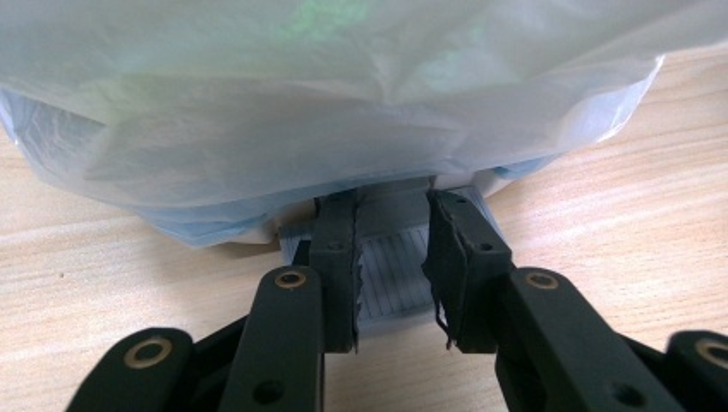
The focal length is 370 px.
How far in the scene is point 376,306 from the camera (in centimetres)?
10.2

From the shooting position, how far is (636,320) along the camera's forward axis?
0.127 meters

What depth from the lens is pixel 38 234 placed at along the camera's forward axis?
14.3 cm

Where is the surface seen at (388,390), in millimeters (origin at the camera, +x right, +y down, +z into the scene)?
(8, 57, 115)

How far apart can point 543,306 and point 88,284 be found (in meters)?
0.146

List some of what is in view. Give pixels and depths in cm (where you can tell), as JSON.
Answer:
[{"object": "white plastic bag", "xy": [344, 103]}, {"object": "ribbed grey pedal", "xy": [390, 278], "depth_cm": 10.7}]

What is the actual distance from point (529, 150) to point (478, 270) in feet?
0.118

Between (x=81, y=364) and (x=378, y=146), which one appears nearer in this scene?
(x=378, y=146)

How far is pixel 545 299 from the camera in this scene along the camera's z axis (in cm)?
6.4

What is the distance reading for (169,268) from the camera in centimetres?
13.6

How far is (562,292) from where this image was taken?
6.6cm

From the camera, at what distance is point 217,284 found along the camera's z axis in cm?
13.3

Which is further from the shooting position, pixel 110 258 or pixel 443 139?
pixel 110 258

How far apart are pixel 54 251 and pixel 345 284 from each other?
0.129 meters

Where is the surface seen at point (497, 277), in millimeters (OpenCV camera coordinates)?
(26, 14, 74)

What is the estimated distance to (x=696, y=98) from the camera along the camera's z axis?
0.206 meters

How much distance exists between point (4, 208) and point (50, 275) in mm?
45

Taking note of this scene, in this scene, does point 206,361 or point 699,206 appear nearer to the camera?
point 206,361
